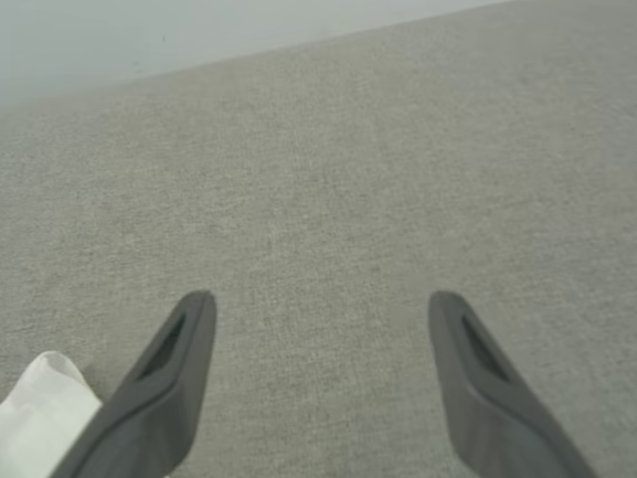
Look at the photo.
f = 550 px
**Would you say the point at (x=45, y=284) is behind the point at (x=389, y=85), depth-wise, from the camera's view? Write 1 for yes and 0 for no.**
0

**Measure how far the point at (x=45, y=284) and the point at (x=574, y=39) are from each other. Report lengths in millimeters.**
My estimate is 350 mm.

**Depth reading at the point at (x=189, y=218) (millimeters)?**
About 271 mm from the camera.

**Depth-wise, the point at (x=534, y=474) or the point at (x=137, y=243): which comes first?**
It looks like the point at (x=534, y=474) is nearer.

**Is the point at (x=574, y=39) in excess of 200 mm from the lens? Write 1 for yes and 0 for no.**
1

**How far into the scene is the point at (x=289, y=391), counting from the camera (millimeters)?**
The depth is 199 mm.

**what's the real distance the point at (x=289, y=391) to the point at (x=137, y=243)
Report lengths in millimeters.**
I get 115 mm.

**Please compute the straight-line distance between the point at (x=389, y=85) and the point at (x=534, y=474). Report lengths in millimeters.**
Estimated: 300 mm.

